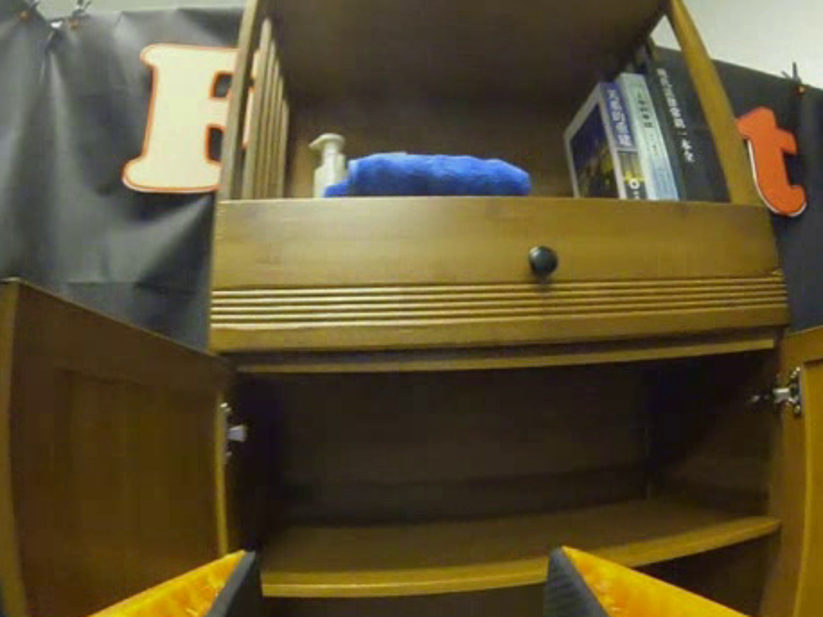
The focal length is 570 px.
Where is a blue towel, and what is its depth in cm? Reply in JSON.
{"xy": [387, 173], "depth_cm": 50.1}
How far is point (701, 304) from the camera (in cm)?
45.9
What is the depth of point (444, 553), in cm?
50.4
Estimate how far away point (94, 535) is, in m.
0.226
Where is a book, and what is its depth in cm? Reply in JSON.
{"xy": [626, 80], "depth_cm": 66.1}
